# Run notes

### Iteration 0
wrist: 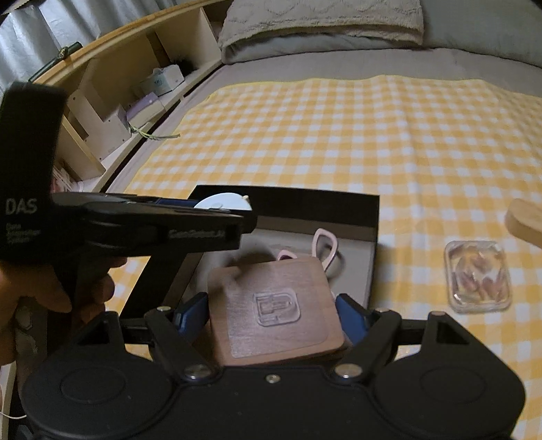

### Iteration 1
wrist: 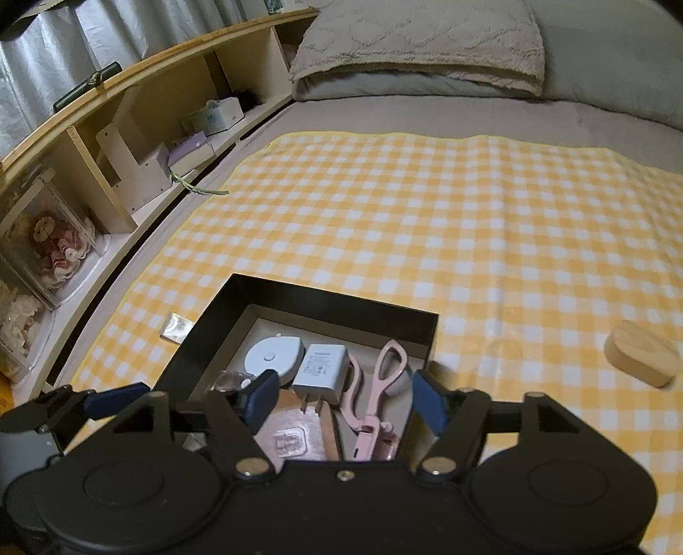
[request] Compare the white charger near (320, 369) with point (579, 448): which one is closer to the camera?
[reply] Closer: point (579, 448)
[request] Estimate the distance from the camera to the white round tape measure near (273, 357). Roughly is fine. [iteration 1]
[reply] That's 28 cm.
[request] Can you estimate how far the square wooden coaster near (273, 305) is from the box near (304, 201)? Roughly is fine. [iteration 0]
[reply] 14 cm
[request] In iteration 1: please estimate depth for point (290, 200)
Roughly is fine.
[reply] The camera is 48 cm from point (290, 200).
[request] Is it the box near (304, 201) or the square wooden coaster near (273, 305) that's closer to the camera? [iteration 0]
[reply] The square wooden coaster, by the look of it.
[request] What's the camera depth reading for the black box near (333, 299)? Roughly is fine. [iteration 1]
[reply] I'd say 26 cm.
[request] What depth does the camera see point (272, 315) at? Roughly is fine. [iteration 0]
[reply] It's 12 cm away.
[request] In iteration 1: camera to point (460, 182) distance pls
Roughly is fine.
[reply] I'd estimate 44 cm.
